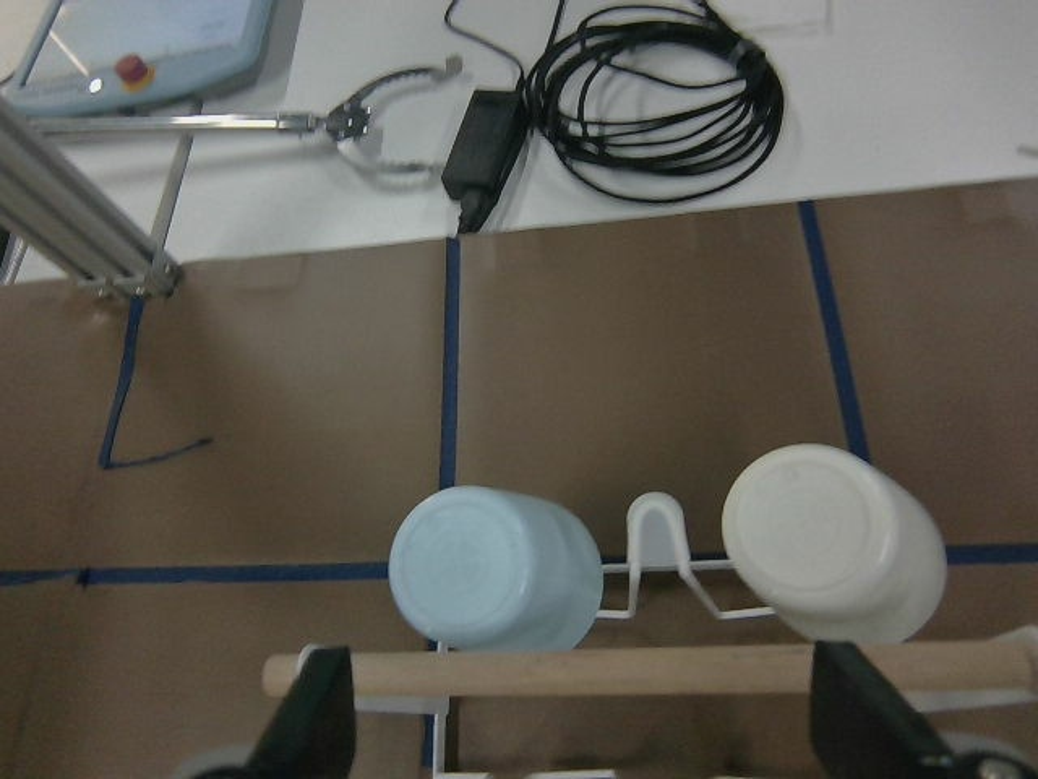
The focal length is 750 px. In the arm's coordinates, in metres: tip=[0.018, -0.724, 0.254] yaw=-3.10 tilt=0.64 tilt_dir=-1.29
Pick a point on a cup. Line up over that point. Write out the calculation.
Cup: at (495, 568)
Going straight down, the gripper lands at: (643, 744)
Offset right in the image ≈ -0.038 m
Offset up in the image ≈ 0.046 m
Image right, in the arm's axes = (cos(yaw), sin(yaw)) = (cos(-3.10), sin(-3.10)) = (-0.999, -0.042)
Image up, in the arm's axes = (-sin(yaw), cos(yaw)) = (0.042, -0.999)
Move = offset right · image right + offset up · image up = -0.038 · (-0.999, -0.042) + 0.046 · (0.042, -0.999) = (0.040, -0.044) m
Target = tip + move = (0.018, -0.724) + (0.040, -0.044) = (0.058, -0.768) m
Distance to move = √(0.040² + (-0.044)²) = 0.059 m
Lined up already (within 0.02 m)? 0.059 ≥ 0.02, so no
